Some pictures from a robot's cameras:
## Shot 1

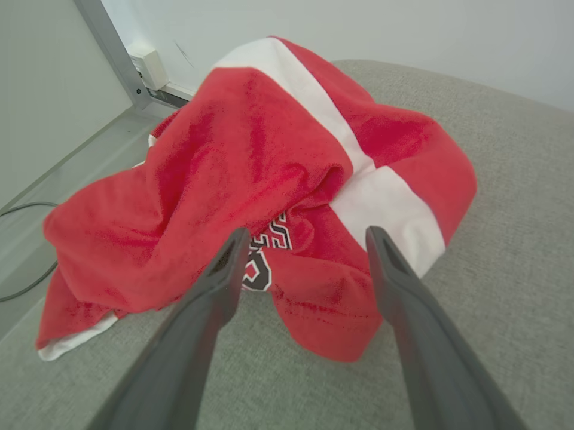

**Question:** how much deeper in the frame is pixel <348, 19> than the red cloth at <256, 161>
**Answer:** ~0.260 m.

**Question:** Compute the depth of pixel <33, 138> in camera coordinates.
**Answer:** ~0.580 m.

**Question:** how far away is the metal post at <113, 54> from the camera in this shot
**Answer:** ~0.648 m.

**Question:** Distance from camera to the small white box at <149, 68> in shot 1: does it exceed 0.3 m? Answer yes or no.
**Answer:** Yes.

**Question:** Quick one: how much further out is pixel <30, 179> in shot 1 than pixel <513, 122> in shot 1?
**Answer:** ~0.389 m.

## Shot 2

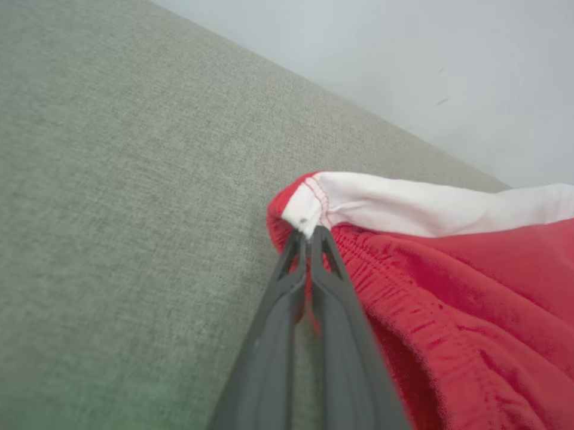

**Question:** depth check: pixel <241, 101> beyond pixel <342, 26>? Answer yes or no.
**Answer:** No.

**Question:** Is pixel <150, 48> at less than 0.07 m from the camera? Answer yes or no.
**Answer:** No.

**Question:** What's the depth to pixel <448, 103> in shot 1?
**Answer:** ~0.232 m.

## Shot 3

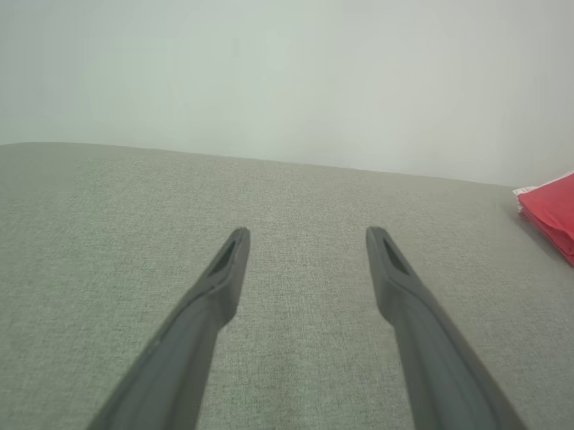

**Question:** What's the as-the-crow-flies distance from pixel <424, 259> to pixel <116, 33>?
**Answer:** ~0.585 m.

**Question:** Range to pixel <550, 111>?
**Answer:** ~0.640 m.

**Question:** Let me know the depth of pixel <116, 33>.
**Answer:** ~0.496 m.

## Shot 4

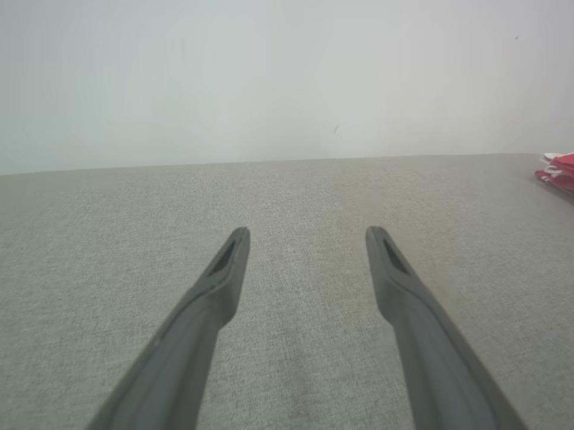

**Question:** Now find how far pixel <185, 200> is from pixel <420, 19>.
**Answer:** ~0.533 m.

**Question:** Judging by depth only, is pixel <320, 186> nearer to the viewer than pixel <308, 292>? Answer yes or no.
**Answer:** No.

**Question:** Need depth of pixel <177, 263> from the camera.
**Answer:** ~0.226 m.

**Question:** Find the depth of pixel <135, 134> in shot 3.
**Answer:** ~0.581 m.

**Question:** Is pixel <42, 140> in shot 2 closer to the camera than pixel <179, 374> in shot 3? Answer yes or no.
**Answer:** No.

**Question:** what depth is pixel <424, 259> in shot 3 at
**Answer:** ~0.280 m.

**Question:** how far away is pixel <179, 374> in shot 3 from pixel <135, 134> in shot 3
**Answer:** ~0.616 m.

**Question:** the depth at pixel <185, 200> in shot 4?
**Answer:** ~0.305 m.

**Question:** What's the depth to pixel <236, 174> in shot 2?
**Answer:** ~0.143 m.

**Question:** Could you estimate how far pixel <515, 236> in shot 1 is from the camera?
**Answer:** ~0.146 m.

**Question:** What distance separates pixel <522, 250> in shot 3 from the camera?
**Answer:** ~0.322 m.

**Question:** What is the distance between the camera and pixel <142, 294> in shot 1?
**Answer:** ~0.144 m.

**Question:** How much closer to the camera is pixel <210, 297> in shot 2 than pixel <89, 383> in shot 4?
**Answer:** 0.050 m.

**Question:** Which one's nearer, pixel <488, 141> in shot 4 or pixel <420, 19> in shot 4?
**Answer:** Pixel <420, 19> in shot 4.

